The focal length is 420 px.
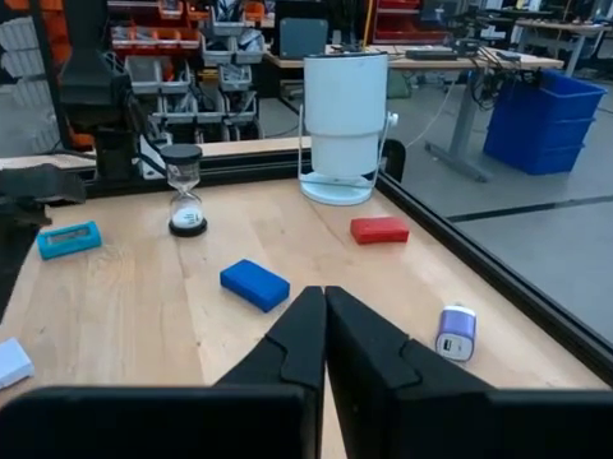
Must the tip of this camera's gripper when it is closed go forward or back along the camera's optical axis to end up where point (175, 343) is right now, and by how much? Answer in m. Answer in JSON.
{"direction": "forward", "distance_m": 0.230}

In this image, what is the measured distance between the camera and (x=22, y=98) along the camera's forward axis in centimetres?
234.2

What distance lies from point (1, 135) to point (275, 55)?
2.057 m

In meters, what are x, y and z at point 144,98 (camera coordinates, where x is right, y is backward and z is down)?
(-0.798, -1.982, -0.644)

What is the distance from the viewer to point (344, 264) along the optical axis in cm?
45.4

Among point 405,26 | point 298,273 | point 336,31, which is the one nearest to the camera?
point 298,273

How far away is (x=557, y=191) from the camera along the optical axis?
106.62 inches

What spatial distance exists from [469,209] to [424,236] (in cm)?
207.3

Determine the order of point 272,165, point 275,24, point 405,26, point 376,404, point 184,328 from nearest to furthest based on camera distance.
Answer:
1. point 376,404
2. point 184,328
3. point 272,165
4. point 275,24
5. point 405,26

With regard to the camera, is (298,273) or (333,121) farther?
(333,121)

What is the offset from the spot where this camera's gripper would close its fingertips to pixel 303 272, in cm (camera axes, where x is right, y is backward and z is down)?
(-0.8, -32.8, 2.6)

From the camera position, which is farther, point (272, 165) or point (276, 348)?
point (272, 165)

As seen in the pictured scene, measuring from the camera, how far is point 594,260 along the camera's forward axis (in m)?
2.043

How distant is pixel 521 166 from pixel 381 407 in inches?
128.81

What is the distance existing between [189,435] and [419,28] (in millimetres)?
4152

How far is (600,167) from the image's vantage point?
10.249 ft

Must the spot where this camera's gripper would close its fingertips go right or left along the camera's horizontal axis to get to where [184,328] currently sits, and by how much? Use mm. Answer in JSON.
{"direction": "left", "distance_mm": 111}

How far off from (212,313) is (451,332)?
206 mm

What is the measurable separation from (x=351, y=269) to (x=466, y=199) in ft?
7.550

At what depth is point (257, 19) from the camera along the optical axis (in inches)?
78.97

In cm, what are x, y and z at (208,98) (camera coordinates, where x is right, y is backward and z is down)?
(-51.9, -214.8, -69.0)

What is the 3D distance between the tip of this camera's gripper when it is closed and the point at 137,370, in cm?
26.2

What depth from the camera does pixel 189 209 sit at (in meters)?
0.483

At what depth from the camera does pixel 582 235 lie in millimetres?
2244

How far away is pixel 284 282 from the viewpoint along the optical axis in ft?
1.291

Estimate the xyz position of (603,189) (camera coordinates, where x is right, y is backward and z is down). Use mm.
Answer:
(1923, -2783, -262)

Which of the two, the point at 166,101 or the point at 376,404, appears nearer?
the point at 376,404
